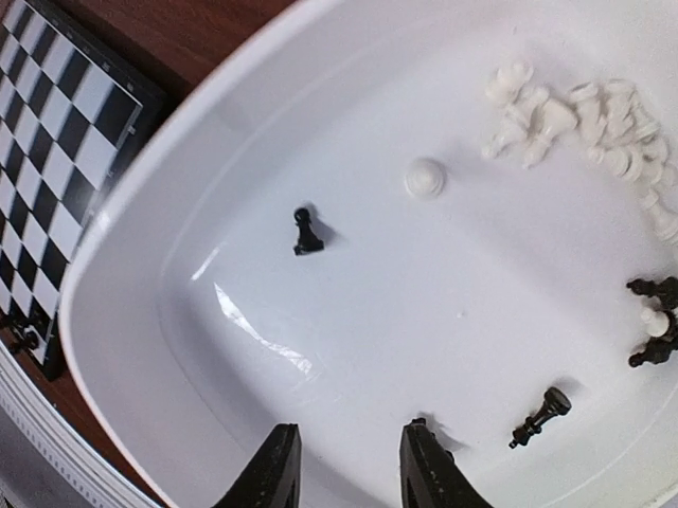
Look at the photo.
Q: To get my fingers lined up with the black pawn at 309,243, which way and how far do I move sideways, in mm? Roughly is fine. Spell it out.
A: Twenty millimetres to the left
Q: Along the gripper's pointing direction, would the black pawn at 309,243 lie beyond a 300 millimetres advance? (yes/no)
A: No
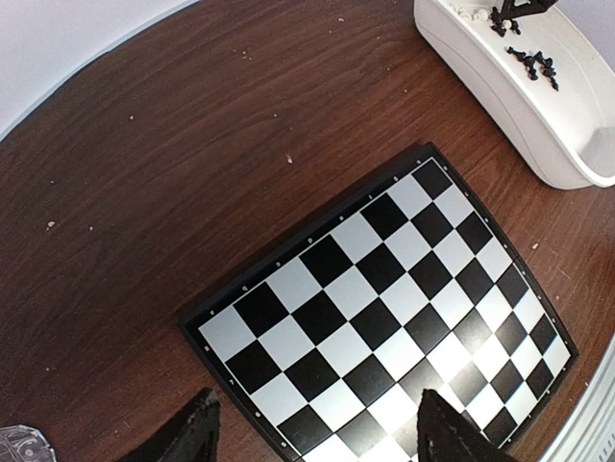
Q: To get my fingers lined up with the chessboard at 402,294, which way and how far do I move sideways, in mm? Roughly is fine. Spell it out.
A: Sixty-six millimetres to the right
Q: Along the gripper's pointing direction, would the chessboard at 402,294 lie beyond a 90 millimetres advance? (yes/no)
A: Yes
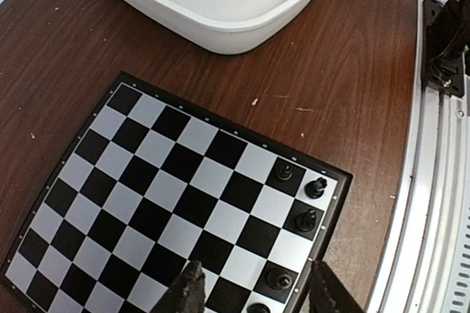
Q: To get my fingers lined up with the small black pawn at 316,187, which way and how far do I move sideways, in mm? Roughly is fine. Spell it out.
A: Fifty-one millimetres to the right
Q: Along the gripper's pointing direction, would the small black pawn at 316,187 lie beyond a 300 millimetres advance? (yes/no)
A: No
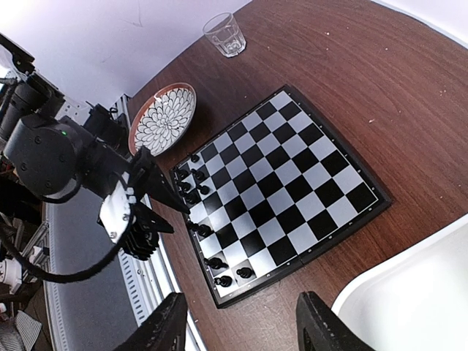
Q: To get my fingers lined up with the black pawn at 244,272, which way and how far do I move sideways, in mm? Roughly is fine. Spell it out.
A: Seven millimetres to the right
Q: Along the gripper's pointing direction, would the black pawn at 244,272 lie beyond a 80 millimetres advance? (yes/no)
A: Yes
